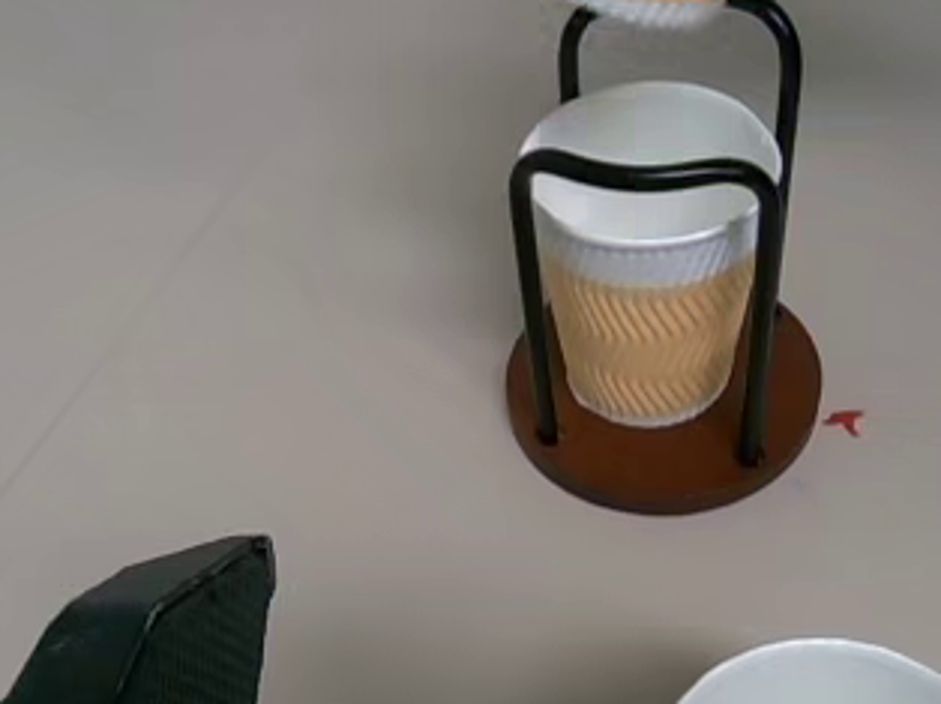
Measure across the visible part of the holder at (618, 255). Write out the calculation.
Actual size ~ 7.0 cm
Endpoints: (520, 261), (783, 246)
Apparent size = sqrt((783 - 520)**2 + (261 - 246)**2) = 263 px
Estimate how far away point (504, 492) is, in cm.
37.7
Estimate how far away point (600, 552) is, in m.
0.360
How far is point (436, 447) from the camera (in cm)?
39.1
